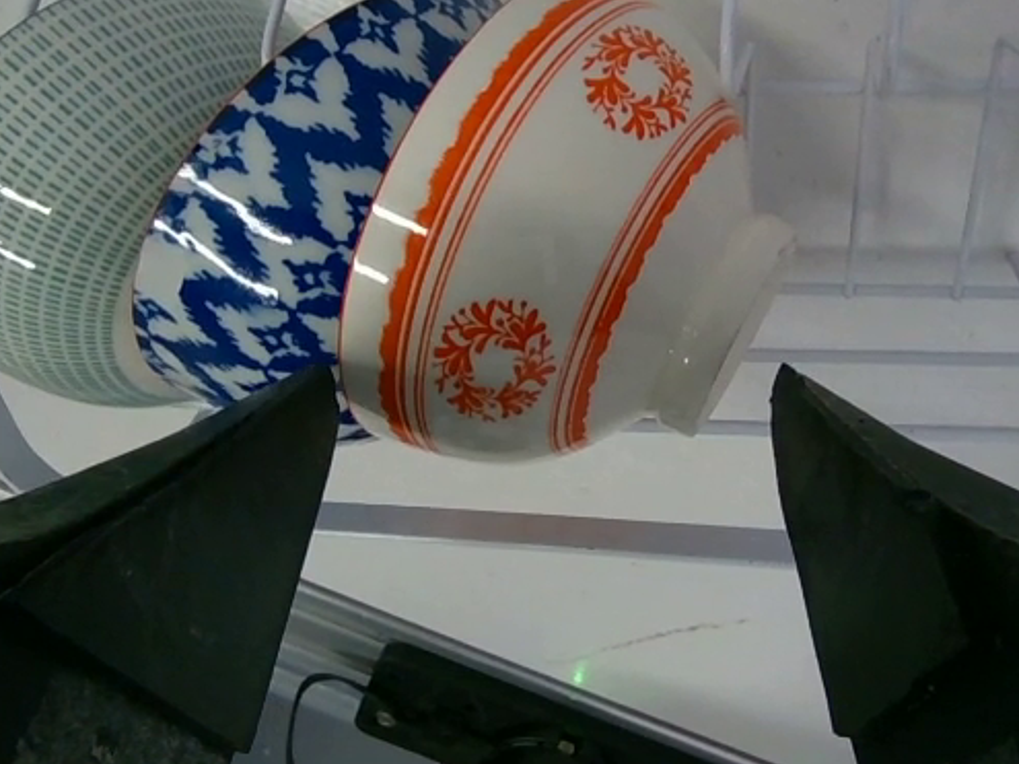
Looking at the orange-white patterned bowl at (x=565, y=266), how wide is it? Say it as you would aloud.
seven centimetres
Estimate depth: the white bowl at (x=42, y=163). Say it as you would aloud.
fifteen centimetres
